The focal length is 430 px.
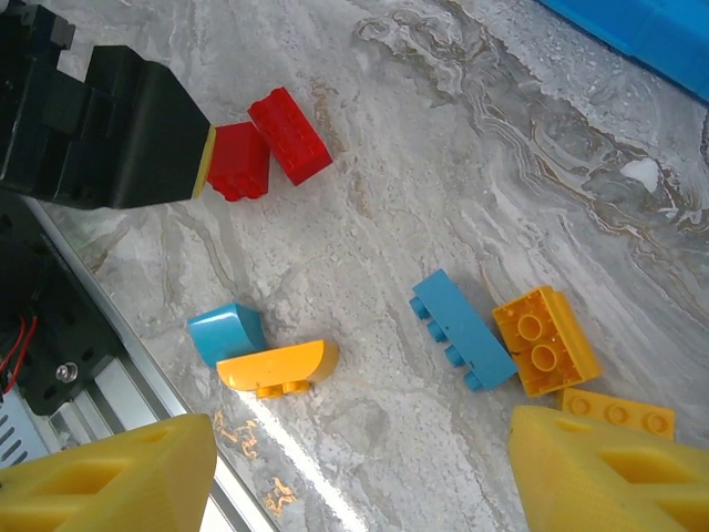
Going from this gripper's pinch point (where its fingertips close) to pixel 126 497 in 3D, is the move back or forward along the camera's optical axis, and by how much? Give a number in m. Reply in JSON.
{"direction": "back", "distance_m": 0.032}

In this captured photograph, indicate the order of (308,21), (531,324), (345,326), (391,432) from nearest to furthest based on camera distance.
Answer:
(531,324)
(391,432)
(345,326)
(308,21)

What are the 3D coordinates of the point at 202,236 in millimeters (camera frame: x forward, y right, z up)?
(304, -108, 21)

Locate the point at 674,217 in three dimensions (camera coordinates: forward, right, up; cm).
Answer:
(23.9, 17.8, 2.7)

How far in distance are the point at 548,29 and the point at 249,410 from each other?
1.041 feet

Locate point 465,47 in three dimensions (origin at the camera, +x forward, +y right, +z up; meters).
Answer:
(0.301, 0.077, 0.154)

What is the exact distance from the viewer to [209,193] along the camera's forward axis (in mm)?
314

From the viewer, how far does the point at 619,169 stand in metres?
0.253

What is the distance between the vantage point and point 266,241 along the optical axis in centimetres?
29.2

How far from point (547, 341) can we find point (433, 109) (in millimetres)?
170

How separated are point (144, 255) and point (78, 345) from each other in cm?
7.4

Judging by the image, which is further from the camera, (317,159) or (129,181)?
(317,159)

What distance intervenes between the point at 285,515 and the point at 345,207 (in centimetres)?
18.7

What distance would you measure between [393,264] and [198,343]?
0.124 m

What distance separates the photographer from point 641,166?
0.251 m

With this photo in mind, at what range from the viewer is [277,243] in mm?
290

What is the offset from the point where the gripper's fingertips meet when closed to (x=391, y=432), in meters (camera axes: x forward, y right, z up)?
(0.146, 0.019, -0.057)

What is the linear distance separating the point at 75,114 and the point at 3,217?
265mm

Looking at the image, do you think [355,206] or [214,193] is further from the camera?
[214,193]

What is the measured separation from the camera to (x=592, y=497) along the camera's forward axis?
0.063m

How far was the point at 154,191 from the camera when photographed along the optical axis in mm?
177

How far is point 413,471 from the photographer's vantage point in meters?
0.231

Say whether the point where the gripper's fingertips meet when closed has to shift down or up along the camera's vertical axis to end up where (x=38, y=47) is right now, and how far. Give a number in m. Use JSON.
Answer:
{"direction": "up", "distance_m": 0.106}

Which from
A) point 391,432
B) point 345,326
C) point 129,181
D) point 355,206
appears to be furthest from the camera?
point 355,206

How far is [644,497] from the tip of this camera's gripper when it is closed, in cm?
5.2

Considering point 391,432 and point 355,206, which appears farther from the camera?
point 355,206

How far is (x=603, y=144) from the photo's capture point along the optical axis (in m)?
0.260
